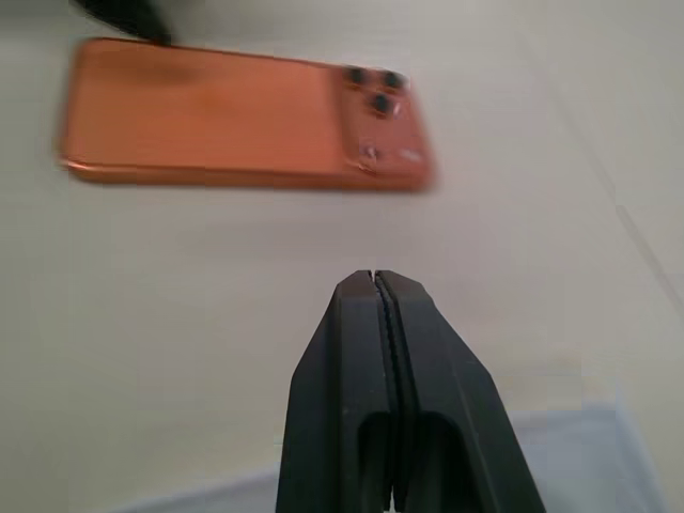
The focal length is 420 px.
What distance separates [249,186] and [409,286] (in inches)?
5.52

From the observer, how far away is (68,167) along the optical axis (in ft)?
0.581

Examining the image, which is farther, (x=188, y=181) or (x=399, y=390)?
(x=188, y=181)

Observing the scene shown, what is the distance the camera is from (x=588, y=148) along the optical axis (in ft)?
0.948

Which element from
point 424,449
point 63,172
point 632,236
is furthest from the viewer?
point 632,236

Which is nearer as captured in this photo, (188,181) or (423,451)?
(423,451)

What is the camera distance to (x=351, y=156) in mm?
216

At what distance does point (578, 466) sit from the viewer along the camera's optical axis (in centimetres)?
16.8

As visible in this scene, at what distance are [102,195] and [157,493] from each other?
121 mm

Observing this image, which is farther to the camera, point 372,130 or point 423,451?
point 372,130

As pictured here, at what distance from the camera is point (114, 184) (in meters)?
0.184

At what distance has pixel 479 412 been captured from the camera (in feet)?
0.196

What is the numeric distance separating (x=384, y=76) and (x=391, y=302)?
8.21 inches

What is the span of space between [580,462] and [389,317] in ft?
0.495

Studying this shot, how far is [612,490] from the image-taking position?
16.7cm

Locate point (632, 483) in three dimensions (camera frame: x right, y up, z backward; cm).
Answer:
(12.1, -9.3, -17.0)

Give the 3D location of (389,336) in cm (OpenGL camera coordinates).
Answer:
(0.9, -1.3, -7.1)

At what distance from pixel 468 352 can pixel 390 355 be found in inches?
0.50

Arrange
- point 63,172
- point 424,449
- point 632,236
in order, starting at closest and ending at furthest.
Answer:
point 424,449 → point 63,172 → point 632,236

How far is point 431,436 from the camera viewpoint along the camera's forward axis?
60mm

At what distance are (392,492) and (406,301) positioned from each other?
0.031 metres

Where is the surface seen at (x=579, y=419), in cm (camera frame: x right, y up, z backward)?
(10.5, -7.0, -18.0)

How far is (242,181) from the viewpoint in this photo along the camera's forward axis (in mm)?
199
